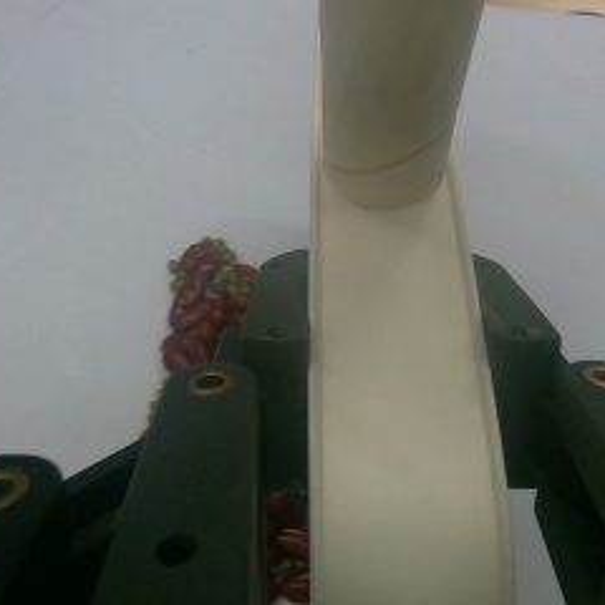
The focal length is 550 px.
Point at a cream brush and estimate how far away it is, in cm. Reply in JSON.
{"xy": [402, 417], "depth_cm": 7.6}
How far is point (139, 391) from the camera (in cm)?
17.7
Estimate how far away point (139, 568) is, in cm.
4.6
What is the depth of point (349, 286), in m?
0.088
